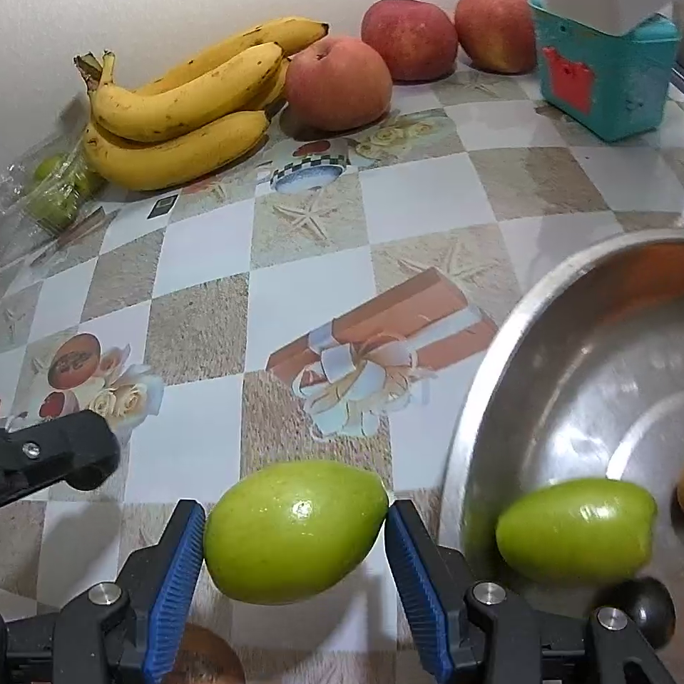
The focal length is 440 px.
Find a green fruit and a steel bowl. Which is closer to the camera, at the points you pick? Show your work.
Green fruit: pixel (297, 540), depth: about 10.5 cm
Steel bowl: pixel (565, 337), depth: about 14.1 cm
Compare the depths: 10.5 < 14.1
Answer: green fruit
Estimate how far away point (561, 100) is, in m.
0.19
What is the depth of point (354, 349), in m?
0.19
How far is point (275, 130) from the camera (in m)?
0.29
